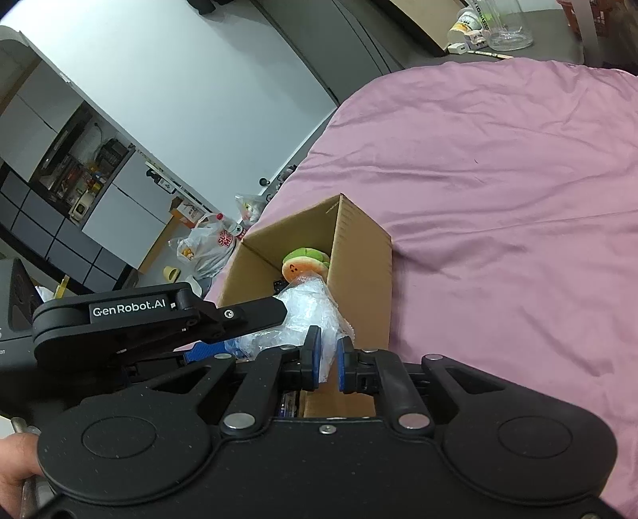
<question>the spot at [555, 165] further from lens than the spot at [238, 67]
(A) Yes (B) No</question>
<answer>(B)</answer>
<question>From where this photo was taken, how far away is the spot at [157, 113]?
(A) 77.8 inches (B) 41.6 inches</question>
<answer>(B)</answer>
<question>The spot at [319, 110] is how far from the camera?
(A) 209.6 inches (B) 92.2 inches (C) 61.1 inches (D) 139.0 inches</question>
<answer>(C)</answer>
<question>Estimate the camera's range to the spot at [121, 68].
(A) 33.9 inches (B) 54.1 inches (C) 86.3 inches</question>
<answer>(A)</answer>
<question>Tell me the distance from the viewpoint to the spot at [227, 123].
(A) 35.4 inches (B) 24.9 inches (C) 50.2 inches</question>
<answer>(C)</answer>
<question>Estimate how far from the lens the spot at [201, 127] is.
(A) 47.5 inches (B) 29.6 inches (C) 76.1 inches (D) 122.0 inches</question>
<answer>(A)</answer>
